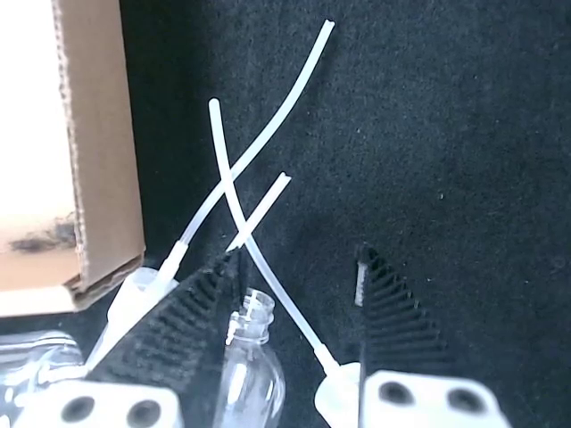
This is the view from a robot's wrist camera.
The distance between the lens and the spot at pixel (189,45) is 140 millimetres.
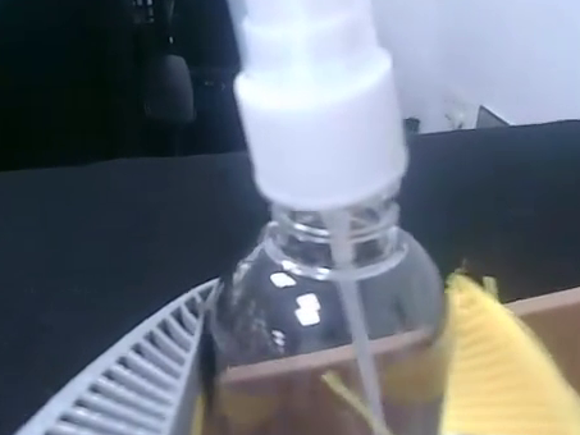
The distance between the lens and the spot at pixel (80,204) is 315 millimetres.
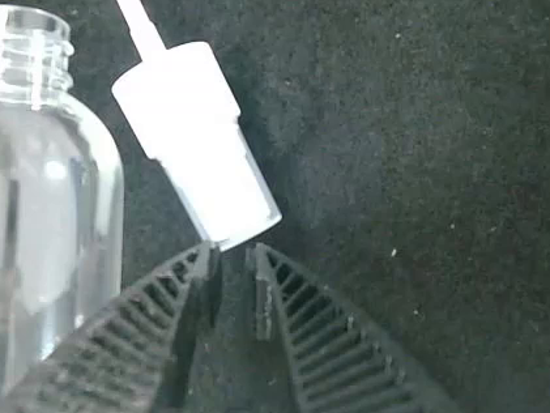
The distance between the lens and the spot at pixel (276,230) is 137 millimetres.
